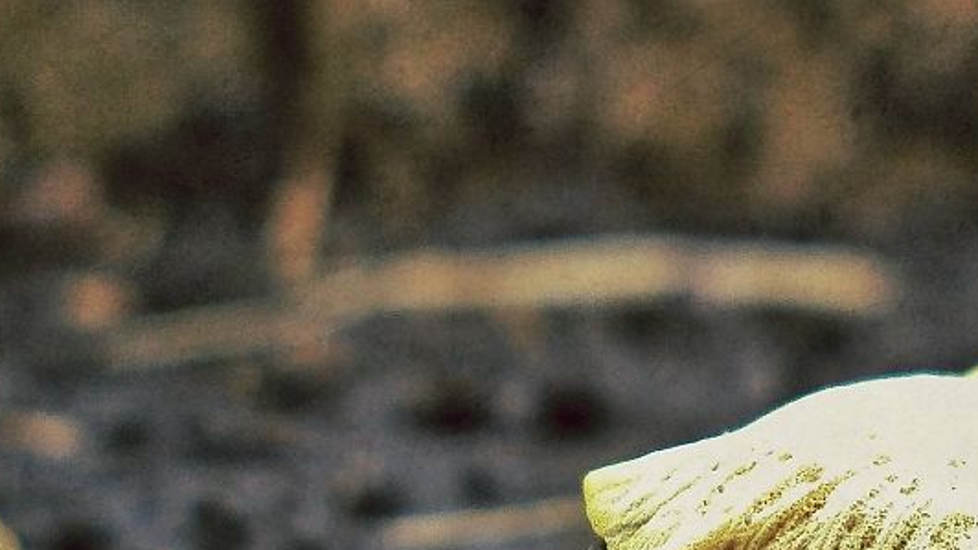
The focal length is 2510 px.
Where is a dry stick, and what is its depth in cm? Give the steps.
Pixel: (521, 291)
Opposite edges: (107, 341), (879, 263)
Size in the image = √((879 − 107)² + (341 − 263)²) = 776 px
Physical size ≈ 5.4 cm
Distance = focal length × physical size / size in the image = 2510 × 5.4 / 776 = 17.5 cm
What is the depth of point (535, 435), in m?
0.155
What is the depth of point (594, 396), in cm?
15.7
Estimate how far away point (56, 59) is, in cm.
18.3
